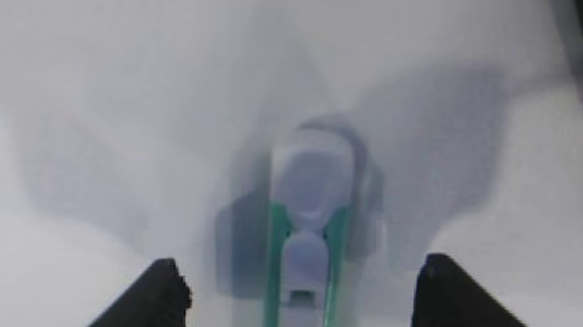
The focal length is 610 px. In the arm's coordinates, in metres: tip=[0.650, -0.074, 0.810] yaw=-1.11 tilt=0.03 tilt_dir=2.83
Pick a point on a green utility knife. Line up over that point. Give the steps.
Green utility knife: pixel (314, 162)
Spot straight below the gripper: (294, 275)
Offset right in the image ~ 0.004 m
Offset up in the image ~ 0.023 m
Image right, in the arm's axes = (cos(yaw), sin(yaw)) = (cos(-1.11), sin(-1.11)) = (0.445, -0.896)
Image up, in the arm's axes = (-sin(yaw), cos(yaw)) = (0.896, 0.445)
Move = offset right * image right + offset up * image up = 0.004 * (0.445, -0.896) + 0.023 * (0.896, 0.445) = (0.022, 0.007) m
Target = tip + move = (0.650, -0.074) + (0.022, 0.007) = (0.672, -0.067) m
Distance to move = sqrt(0.022**2 + 0.007**2) = 0.023 m
Lined up before the move (within 0.02 m)? 0.023 >= 0.02, so no
